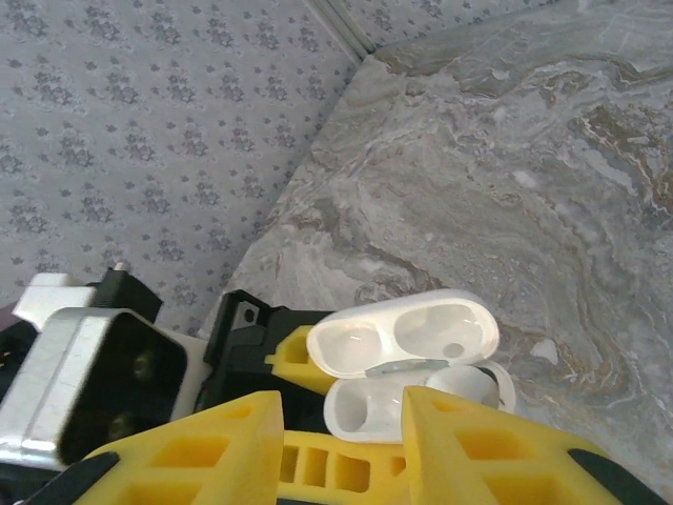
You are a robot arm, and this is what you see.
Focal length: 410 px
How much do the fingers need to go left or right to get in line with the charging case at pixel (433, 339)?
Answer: About 2.7 centimeters to the right.
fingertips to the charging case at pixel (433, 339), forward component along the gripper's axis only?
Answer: 3.1 centimeters ahead.
